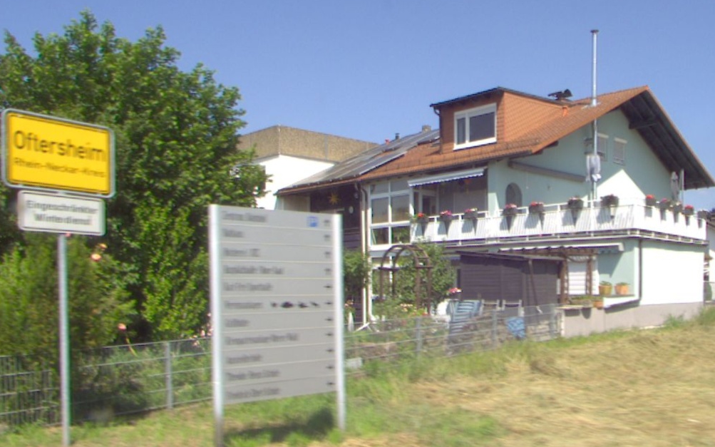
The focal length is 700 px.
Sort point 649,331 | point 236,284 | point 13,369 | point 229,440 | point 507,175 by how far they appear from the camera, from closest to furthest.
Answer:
point 236,284 < point 229,440 < point 13,369 < point 649,331 < point 507,175

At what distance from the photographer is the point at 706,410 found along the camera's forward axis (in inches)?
334

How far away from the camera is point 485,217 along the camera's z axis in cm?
2473

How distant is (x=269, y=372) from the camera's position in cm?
682

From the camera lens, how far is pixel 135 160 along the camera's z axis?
13233 millimetres

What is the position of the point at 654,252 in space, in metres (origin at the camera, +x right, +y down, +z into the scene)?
(9.32, 0.83, 21.08)

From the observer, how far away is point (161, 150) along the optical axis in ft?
43.6

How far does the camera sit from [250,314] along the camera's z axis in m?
6.77

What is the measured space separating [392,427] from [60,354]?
12.6ft

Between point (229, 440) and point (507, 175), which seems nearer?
point (229, 440)

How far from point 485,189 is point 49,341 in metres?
20.4

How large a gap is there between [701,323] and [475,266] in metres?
8.60

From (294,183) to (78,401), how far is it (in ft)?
88.8

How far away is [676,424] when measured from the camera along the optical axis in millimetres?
7869

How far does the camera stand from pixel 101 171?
7.49m

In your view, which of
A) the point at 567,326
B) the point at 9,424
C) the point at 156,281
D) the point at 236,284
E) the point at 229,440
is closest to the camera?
the point at 236,284

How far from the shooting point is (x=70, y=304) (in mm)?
8141

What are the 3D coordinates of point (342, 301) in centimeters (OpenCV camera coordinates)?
(-15, 78, 735)

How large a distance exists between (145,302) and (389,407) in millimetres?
5314

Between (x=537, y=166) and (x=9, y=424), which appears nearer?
(x=9, y=424)

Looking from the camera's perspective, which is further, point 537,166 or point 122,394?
point 537,166

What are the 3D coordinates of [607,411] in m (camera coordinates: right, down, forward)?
(3.38, 2.42, 8.94)

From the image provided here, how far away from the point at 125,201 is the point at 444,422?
6964 millimetres
